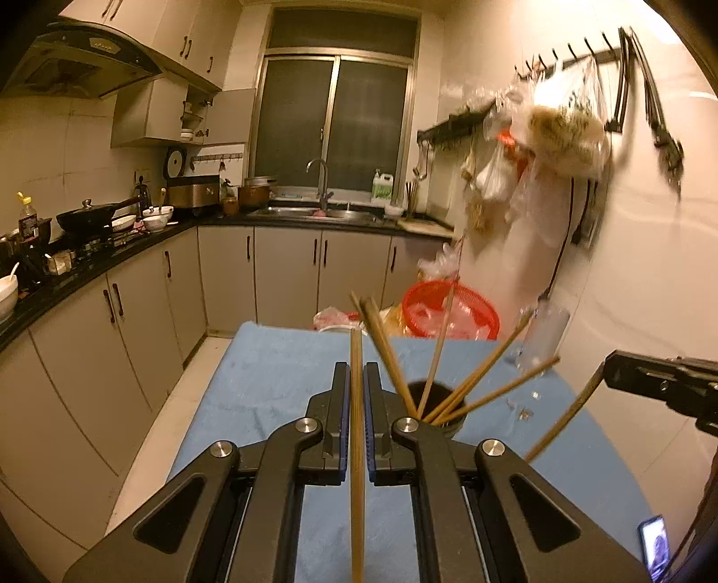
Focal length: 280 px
- What depth does the camera see pixel x=512, y=144 at?
- Roughly 0.66 m.
- Which is nearer to us in this shot, pixel x=199, y=274 or pixel x=372, y=132?
- Pixel x=199, y=274.
- How far are pixel x=372, y=132 and pixel x=573, y=193 from each other?
- Roughly 1.60 m.
